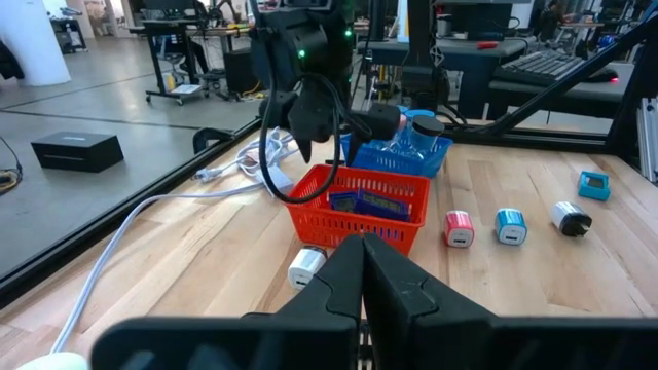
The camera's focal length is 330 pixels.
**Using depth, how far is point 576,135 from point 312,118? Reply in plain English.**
The segment joining point 576,135 and point 312,118 has a length of 60.0 cm.

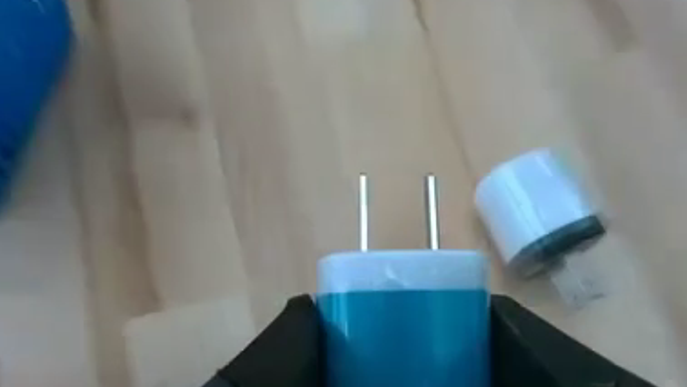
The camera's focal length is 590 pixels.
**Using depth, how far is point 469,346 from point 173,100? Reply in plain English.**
The segment joining point 469,346 and point 173,100 has a length of 17.2 cm.

